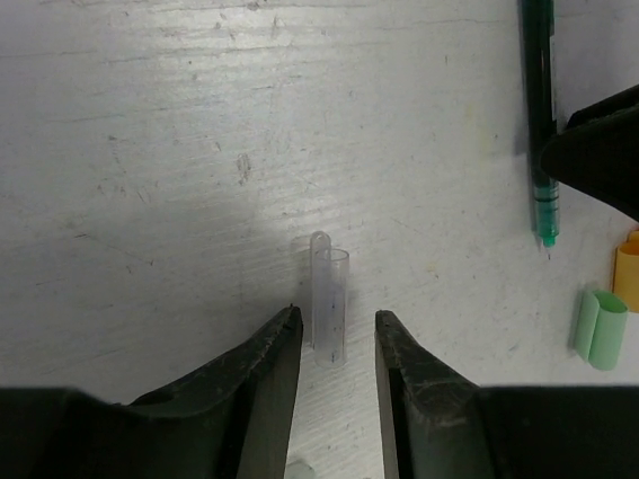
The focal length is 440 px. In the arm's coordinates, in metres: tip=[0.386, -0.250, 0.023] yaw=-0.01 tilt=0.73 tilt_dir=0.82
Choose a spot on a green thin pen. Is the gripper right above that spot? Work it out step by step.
Green thin pen: at (534, 41)
Going straight down, the gripper lands at: (323, 308)
Offset right in the picture ≈ 0.083 m
Offset up in the picture ≈ 0.090 m
Picture right, in the arm's axes = (cos(yaw), sin(yaw)) = (cos(-0.01), sin(-0.01)) = (1.000, -0.010)
Picture up, in the arm's axes = (-sin(yaw), cos(yaw)) = (0.010, 1.000)
Move = offset right · picture right + offset up · picture up = 0.083 · (1.000, -0.010) + 0.090 · (0.010, 1.000) = (0.084, 0.089) m
Target = tip + move = (0.386, -0.250) + (0.084, 0.089) = (0.470, -0.161) m
Length of the move = √(0.084² + 0.089²) = 0.122 m
Lined up (within 0.02 m)? 0.122 ≥ 0.02, so no
